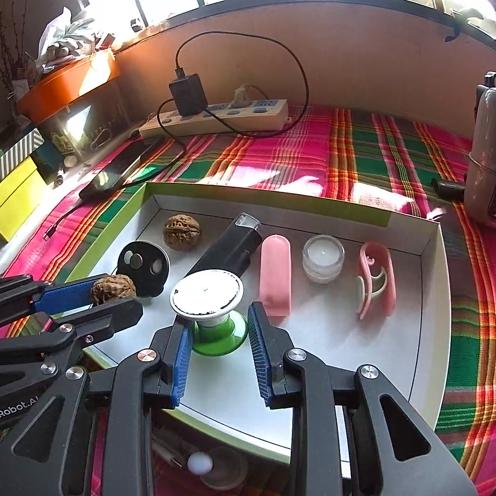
Moving sideways at a steady speed, the orange planter at <81, 77> would exit the picture quickest by heading which way, left or right?
Answer: left
Trimming a strip off just one side edge, which side, left or right, would you crop to cut out the green-based round gadget at <205, 297> but keep the orange planter at <81, 77>?
Answer: right
If the gripper always grabs whichever remaining object is closest to the camera, would it grab the orange planter at <81, 77> earlier than the green-based round gadget at <205, 297>?
Answer: no
